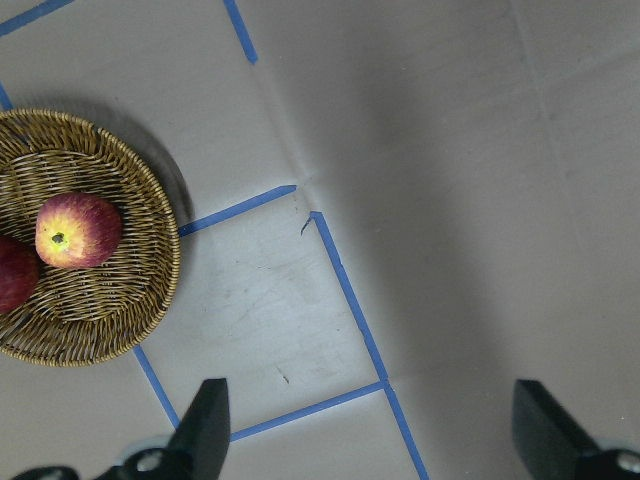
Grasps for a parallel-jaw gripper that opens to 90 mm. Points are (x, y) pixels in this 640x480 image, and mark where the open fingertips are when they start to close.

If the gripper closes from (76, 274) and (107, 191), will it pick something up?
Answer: Yes

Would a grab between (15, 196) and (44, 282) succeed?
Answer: No

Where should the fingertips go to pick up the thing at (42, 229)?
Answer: [[74, 180], [86, 274]]

